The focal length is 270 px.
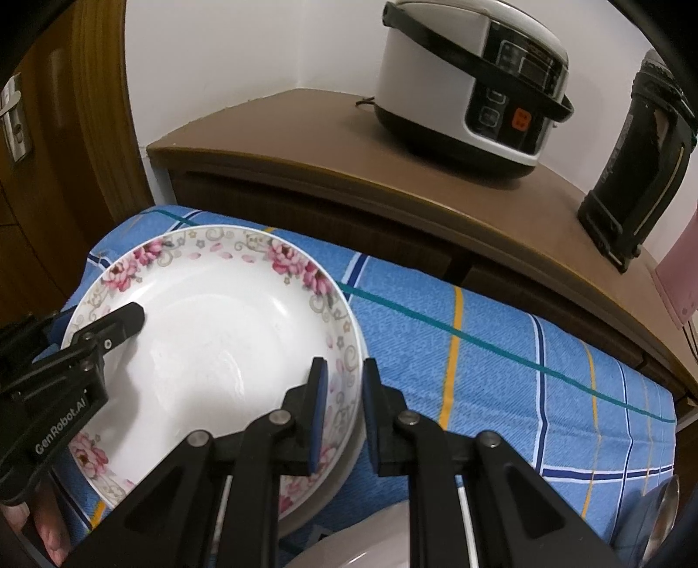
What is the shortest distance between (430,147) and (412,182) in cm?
6.2

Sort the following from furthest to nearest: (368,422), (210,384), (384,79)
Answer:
(384,79) > (210,384) > (368,422)

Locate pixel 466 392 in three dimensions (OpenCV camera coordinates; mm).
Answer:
(76, 56, 141)

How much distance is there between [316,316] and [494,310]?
0.137 meters

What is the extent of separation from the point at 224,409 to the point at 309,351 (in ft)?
0.183

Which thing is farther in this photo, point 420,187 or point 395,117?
point 395,117

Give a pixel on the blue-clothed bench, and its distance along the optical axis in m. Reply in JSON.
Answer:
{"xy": [501, 358], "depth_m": 0.157}

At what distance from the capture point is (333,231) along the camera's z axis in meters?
0.235

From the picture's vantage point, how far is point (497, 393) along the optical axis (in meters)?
0.142

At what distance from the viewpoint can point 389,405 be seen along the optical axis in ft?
0.283

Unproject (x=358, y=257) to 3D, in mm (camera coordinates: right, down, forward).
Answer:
(14, -31, 199)

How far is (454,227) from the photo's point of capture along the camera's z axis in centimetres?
18.8

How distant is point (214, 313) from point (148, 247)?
0.218 feet

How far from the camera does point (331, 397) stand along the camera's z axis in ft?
0.412

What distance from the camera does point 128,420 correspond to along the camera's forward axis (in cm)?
10.5

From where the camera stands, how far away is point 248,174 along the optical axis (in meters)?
0.217

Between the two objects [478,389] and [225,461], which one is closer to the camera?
[225,461]

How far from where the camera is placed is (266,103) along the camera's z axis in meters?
0.334
